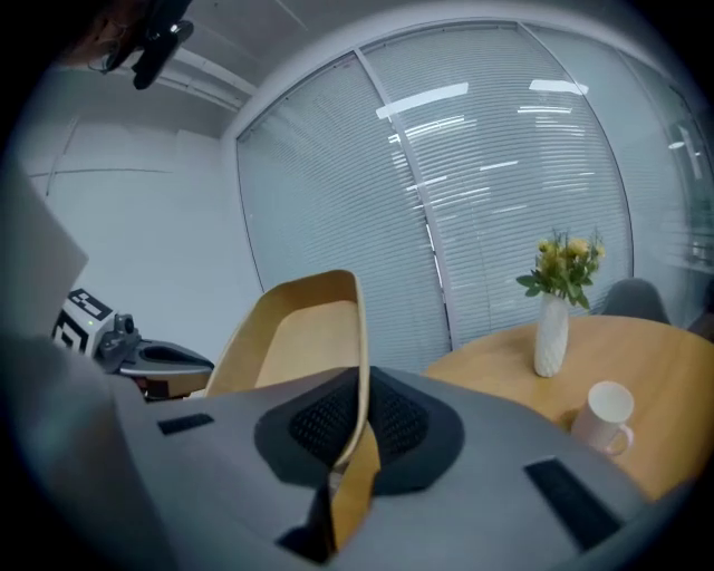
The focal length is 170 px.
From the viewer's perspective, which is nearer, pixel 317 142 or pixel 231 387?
pixel 231 387

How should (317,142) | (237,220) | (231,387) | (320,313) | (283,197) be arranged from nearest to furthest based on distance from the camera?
1. (231,387)
2. (320,313)
3. (317,142)
4. (283,197)
5. (237,220)

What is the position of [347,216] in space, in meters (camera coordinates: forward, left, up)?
(0.771, 0.057, 0.320)

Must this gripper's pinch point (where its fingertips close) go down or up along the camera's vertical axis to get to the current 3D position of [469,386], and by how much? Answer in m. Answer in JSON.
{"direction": "down", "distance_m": 0.211}

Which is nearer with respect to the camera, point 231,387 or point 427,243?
point 231,387

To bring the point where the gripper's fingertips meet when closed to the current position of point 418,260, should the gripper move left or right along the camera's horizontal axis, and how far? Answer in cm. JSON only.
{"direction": "right", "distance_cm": 26.3}

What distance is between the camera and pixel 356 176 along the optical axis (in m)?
0.71

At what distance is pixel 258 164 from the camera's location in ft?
2.95

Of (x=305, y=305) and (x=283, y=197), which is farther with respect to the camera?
(x=283, y=197)

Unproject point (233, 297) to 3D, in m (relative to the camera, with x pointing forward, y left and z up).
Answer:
(0.981, 0.847, -0.090)

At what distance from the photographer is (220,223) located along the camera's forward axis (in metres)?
1.01

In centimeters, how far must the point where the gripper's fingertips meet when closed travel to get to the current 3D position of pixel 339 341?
4.8

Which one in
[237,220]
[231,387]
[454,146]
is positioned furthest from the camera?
[237,220]

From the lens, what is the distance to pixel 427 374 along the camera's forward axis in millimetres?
454

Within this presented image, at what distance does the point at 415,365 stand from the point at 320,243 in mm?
804

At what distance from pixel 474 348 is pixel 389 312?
40.2 cm

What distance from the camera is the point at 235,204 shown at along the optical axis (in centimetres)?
101.1

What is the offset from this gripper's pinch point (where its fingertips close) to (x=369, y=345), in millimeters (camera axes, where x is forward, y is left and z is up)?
(765, -63, -276)

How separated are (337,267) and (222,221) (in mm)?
1023

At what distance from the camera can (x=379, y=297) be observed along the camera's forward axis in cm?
80.0

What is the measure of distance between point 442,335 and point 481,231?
0.49 metres

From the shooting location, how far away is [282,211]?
892 millimetres

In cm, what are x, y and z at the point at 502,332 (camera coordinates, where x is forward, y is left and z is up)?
(51.0, -54.0, -18.6)

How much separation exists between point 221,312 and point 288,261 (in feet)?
1.88

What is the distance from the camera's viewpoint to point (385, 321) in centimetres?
81.4

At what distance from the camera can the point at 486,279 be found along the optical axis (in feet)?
1.97

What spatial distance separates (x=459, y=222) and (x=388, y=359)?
0.74 meters
